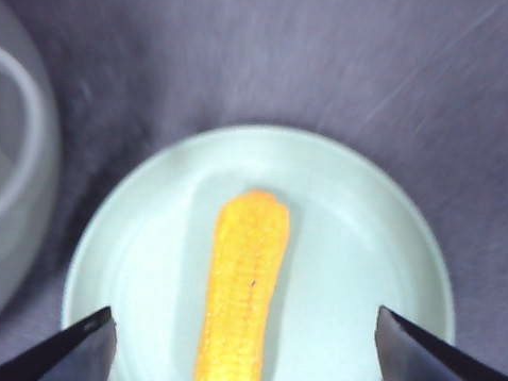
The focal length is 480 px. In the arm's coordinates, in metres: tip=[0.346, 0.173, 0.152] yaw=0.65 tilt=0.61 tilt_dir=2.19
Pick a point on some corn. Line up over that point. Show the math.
Corn: at (241, 316)
Spot straight below the gripper: (240, 328)
Offset right in the image ≈ 0.001 m
Offset up in the image ≈ 0.006 m
Image right, in the arm's axes = (cos(yaw), sin(yaw)) = (cos(0.65), sin(0.65)) = (0.796, 0.605)
Image up, in the arm's axes = (-sin(yaw), cos(yaw)) = (-0.605, 0.796)
Move = offset right * image right + offset up * image up = 0.001 * (0.796, 0.605) + 0.006 * (-0.605, 0.796) = (-0.003, 0.005) m
Target = tip + move = (0.346, 0.173) + (-0.003, 0.005) = (0.343, 0.178) m
Length of the move = sqrt((-0.003)^2 + 0.005^2) = 0.006 m
Already lined up (within 0.02 m)? 0.006 < 0.02, so yes
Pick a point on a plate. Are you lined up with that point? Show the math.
Plate: at (368, 261)
Spot straight below the gripper: (240, 328)
Offset right in the image ≈ 0.073 m
Offset up in the image ≈ 0.040 m
Image right, in the arm's axes = (cos(yaw), sin(yaw)) = (cos(0.65), sin(0.65)) = (0.796, 0.605)
Image up, in the arm's axes = (-sin(yaw), cos(yaw)) = (-0.605, 0.796)
Move = offset right * image right + offset up * image up = 0.073 * (0.796, 0.605) + 0.040 * (-0.605, 0.796) = (0.034, 0.076) m
Target = tip + move = (0.346, 0.173) + (0.034, 0.076) = (0.380, 0.249) m
Length of the move = sqrt(0.034^2 + 0.076^2) = 0.083 m
Lined up (within 0.02 m)? 0.083 >= 0.02, so no
